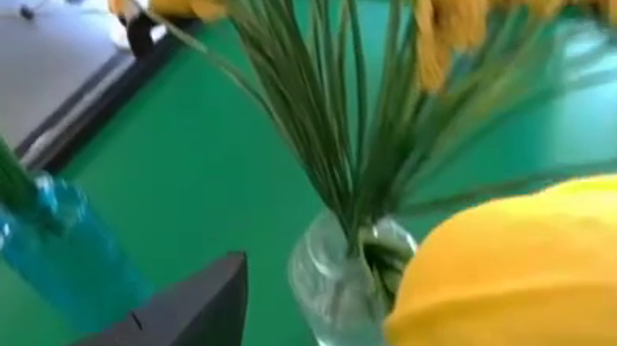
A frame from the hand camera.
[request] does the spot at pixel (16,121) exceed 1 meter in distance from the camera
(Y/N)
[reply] Y
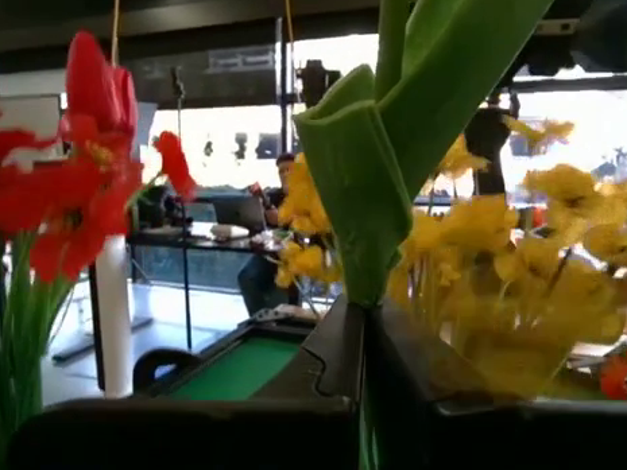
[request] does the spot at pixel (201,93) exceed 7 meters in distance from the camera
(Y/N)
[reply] N
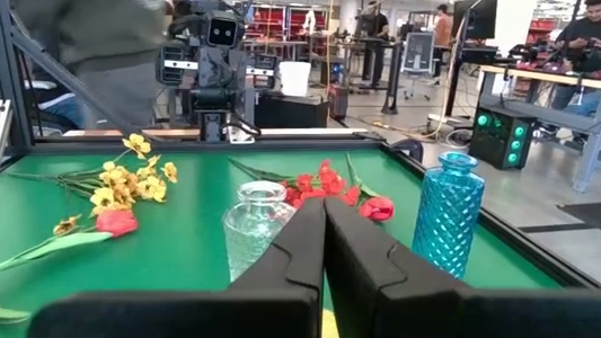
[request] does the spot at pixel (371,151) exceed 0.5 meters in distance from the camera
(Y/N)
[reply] Y
